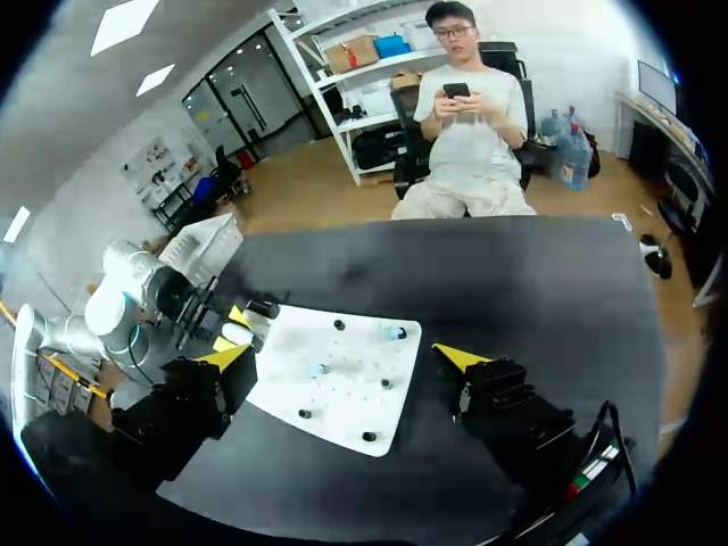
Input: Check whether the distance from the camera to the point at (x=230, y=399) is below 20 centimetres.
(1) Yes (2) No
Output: (1)
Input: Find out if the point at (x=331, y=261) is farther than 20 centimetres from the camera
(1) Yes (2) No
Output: (1)
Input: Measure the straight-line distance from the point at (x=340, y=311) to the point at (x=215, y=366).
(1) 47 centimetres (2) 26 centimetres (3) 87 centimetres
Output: (2)
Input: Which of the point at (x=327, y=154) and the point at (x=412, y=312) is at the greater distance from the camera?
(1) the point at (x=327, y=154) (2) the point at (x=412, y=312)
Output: (1)
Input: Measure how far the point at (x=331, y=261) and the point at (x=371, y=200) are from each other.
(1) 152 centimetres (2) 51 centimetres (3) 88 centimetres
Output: (1)
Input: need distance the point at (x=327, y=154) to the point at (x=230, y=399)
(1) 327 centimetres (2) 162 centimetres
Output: (1)
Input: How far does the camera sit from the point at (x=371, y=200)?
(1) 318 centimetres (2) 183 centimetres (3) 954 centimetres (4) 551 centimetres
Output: (2)
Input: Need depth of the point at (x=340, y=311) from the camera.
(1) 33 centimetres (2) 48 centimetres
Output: (1)
